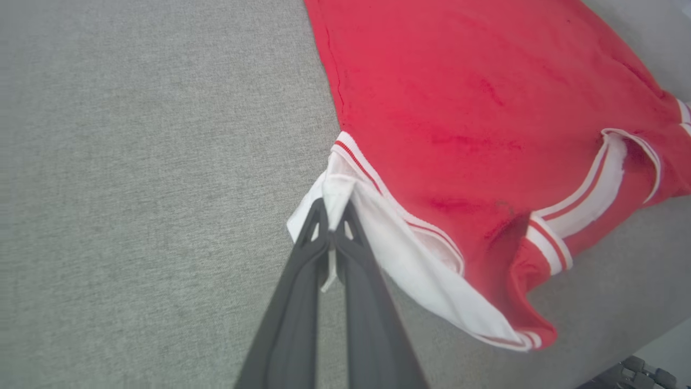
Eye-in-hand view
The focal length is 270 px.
How far does the camera sit from point (433, 38) (inches)?
Answer:
Roughly 9.4 in.
Estimate depth: point (469, 109). Give it in inches.
Answer:
Roughly 8.3 in.
What depth does the camera see point (410, 169) at (inches)?
Answer:
Roughly 7.2 in.
If I'm looking through this camera, how far away is point (534, 192) (inches)?
Answer:
Roughly 7.4 in.
How far away does point (476, 108) sit from the point where this was shot (inches)?
Answer:
Roughly 8.3 in.
How far from the camera would you say point (523, 263) is (inches)?
Answer:
Roughly 5.8 in.
I'm checking: point (589, 186) further than 3.9 in from the camera?
Answer:
Yes.
What is the Euclidean distance between point (534, 192) and point (433, 38) (inches)?
Answer:
Roughly 6.3 in.
